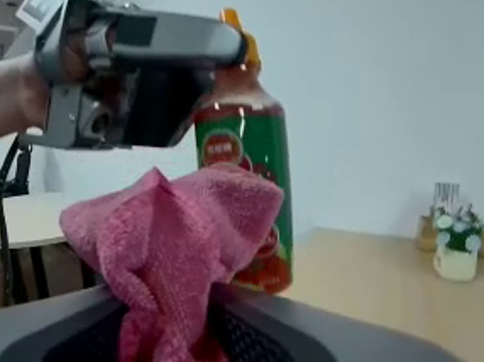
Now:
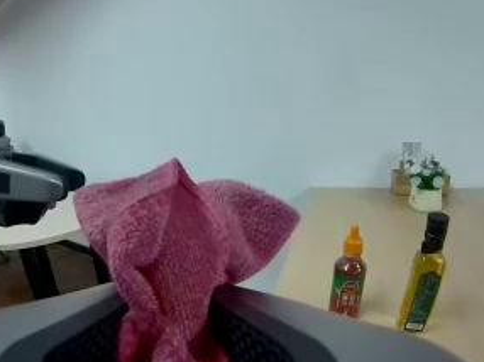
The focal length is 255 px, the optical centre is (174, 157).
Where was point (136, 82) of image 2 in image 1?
hidden
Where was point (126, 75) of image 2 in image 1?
hidden
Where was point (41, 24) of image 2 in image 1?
hidden
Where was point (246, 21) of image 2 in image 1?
[256, 28]
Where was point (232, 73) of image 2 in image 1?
hidden
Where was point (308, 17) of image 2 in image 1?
[326, 23]
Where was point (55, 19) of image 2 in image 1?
hidden
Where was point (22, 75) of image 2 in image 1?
hidden
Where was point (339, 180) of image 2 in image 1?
[353, 222]
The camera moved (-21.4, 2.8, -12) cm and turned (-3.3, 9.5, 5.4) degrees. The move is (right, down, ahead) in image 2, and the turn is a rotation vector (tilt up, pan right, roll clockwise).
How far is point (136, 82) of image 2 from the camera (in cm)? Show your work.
In image 1: hidden, so can't triangulate
Depth by eye ≈ 150.3 cm
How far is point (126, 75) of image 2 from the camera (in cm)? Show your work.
In image 1: hidden, so can't triangulate
Depth by eye ≈ 153.5 cm
